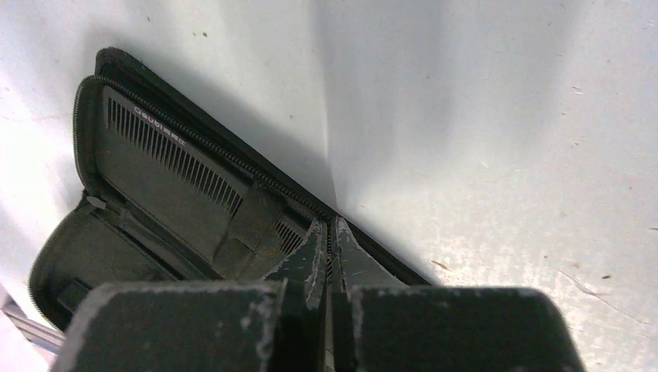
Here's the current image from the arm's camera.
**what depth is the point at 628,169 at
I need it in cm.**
About 10 cm

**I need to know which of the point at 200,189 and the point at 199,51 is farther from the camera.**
The point at 200,189

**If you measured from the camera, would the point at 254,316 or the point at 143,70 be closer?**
The point at 254,316

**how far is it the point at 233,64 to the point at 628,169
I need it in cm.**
About 15 cm

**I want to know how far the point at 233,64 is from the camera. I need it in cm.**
About 14 cm

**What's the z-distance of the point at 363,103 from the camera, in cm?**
About 13 cm

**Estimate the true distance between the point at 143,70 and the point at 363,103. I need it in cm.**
About 11 cm

